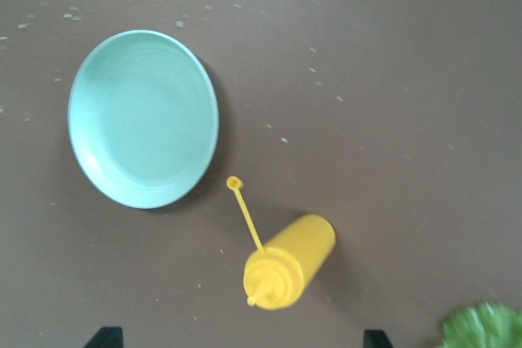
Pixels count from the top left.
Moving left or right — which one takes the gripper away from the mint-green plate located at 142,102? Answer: right
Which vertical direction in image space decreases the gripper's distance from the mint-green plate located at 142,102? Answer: up
